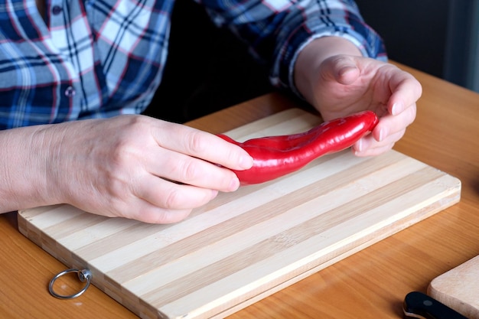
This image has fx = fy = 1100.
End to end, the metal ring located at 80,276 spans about 32 millimetres.
